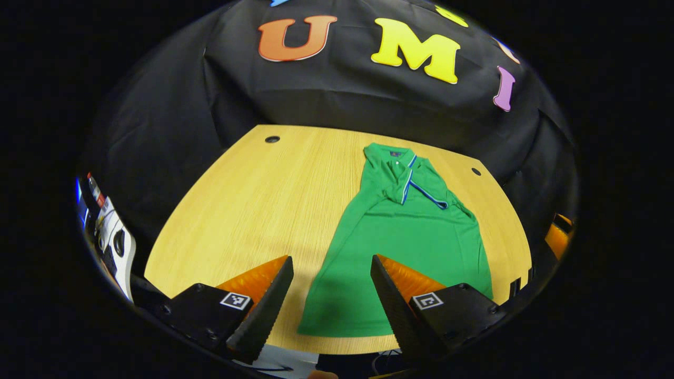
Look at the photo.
Input: Distance of point x=405, y=232 from the lens?
Output: 28.4 centimeters
Input: For this image, determine the depth of point x=436, y=102.
Output: 47.8 centimeters
Input: In three-dimensional space, how far apart are point x=217, y=280 and point x=436, y=102?
Output: 85.5 centimeters
Input: I'd like the distance from the camera to point x=323, y=277.
Output: 21.6 centimeters
